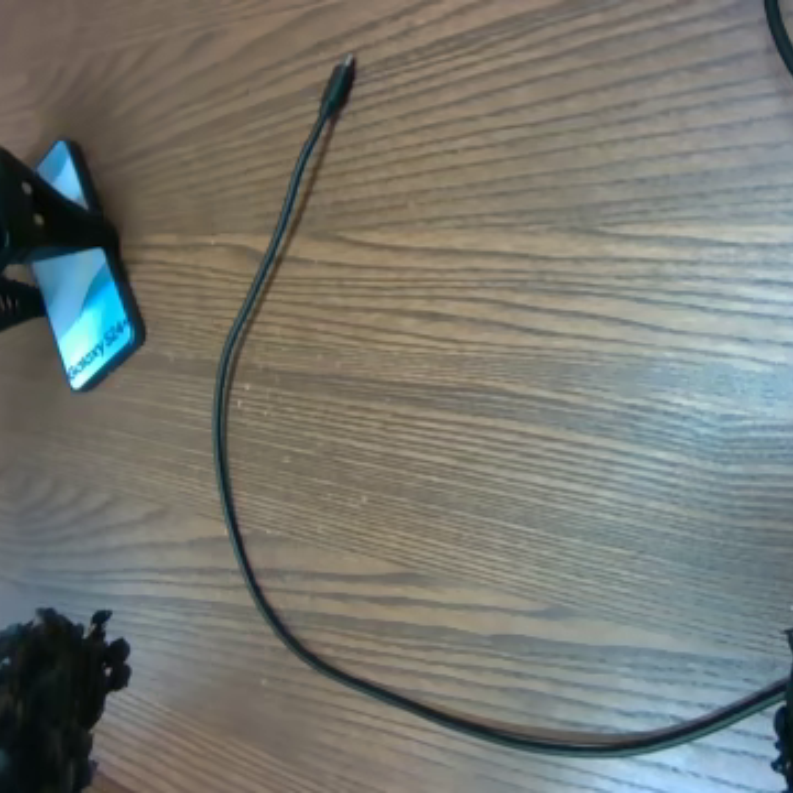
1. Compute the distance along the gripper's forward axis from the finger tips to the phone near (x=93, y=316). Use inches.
approximately 13.9 in
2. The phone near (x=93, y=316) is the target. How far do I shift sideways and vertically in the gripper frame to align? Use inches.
left 9.0 in; down 2.8 in
